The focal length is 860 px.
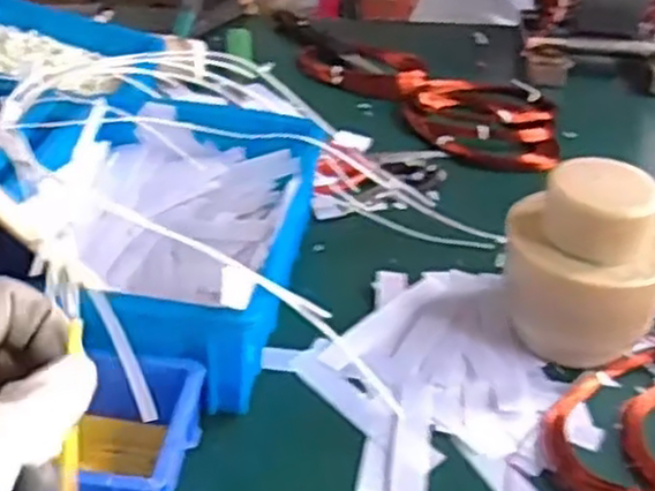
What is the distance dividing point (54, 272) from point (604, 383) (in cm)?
36.2

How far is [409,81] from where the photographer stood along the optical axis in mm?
993

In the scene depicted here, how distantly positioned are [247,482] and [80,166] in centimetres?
32.0

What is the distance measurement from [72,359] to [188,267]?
0.265 metres

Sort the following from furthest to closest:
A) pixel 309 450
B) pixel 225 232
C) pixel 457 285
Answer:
pixel 457 285, pixel 225 232, pixel 309 450

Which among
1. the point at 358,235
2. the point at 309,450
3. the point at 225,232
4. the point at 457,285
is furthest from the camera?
the point at 358,235

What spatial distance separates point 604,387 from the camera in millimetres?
579

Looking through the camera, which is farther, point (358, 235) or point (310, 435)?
point (358, 235)

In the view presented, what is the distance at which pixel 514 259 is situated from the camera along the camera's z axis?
56.6 cm

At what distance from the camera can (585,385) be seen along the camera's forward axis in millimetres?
571

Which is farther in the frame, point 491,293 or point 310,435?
point 491,293

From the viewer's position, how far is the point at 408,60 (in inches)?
39.77

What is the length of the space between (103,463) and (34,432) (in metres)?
0.211

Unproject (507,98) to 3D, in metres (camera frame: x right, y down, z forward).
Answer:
(0.197, -0.161, 0.928)

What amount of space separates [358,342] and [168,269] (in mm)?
139

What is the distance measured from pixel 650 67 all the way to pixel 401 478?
0.709 metres

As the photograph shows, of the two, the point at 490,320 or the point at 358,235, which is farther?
the point at 358,235

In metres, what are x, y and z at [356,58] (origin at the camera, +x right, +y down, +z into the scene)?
(0.035, -0.226, 1.030)

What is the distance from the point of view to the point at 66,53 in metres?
0.844

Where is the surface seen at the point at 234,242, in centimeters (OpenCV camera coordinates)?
(-6.1, -0.2, 56.5)

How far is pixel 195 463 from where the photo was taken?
0.500 metres

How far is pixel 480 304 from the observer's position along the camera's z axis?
63.0 cm

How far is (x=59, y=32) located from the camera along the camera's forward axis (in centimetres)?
84.7
